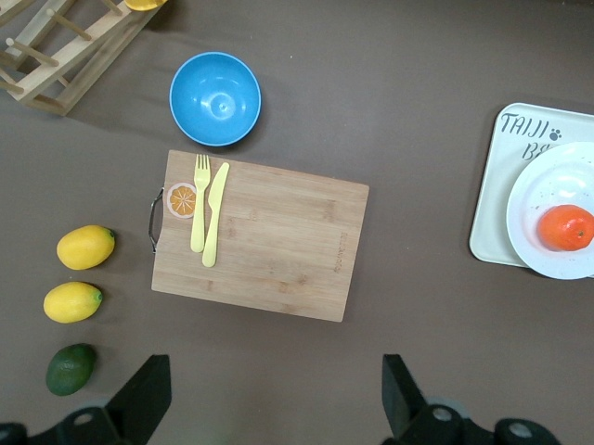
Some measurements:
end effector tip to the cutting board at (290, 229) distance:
434 millimetres
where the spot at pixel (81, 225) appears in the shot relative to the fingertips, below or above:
above
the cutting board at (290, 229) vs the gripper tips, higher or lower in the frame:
higher
